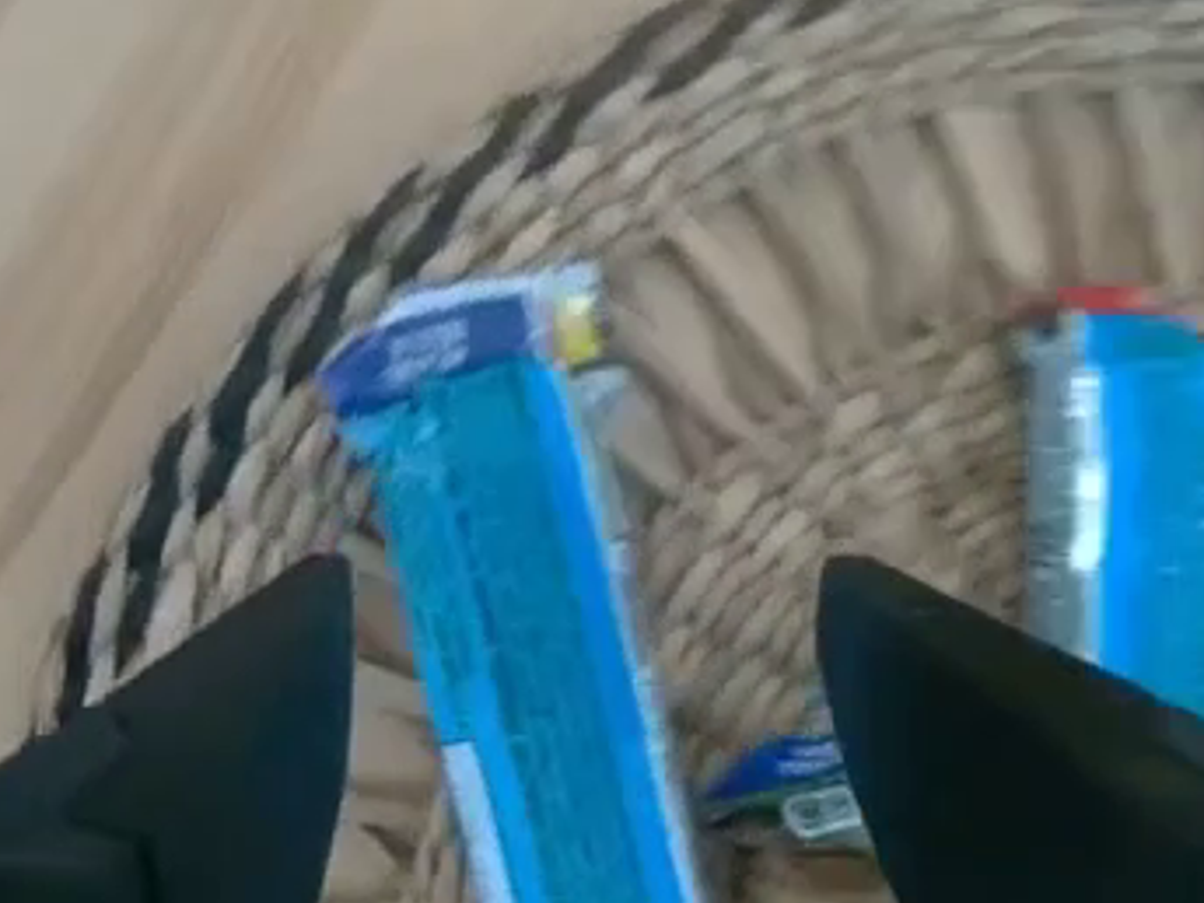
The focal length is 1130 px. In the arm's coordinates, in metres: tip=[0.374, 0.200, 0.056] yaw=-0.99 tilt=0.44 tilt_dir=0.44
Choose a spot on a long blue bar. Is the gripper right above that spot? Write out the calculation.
Long blue bar: pixel (533, 652)
Where the gripper would land: (540, 602)
Error right in the picture ≈ 0.000 m
Error up in the picture ≈ -0.006 m
Picture right, in the arm's axes = (cos(yaw), sin(yaw)) = (cos(-0.99), sin(-0.99)) = (0.549, -0.836)
Picture up, in the arm's axes = (-sin(yaw), cos(yaw)) = (0.836, 0.549)
Move = error right * picture right + error up * picture up = 0.000 * (0.549, -0.836) + (-0.006) * (0.836, 0.549) = (-0.005, -0.003) m
New position = tip + move = (0.374, 0.200) + (-0.005, -0.003) = (0.369, 0.197) m
Distance to move = sqrt((-0.005)^2 + (-0.003)^2) = 0.006 m
Lined up (within 0.02 m)? 0.006 < 0.02, so yes
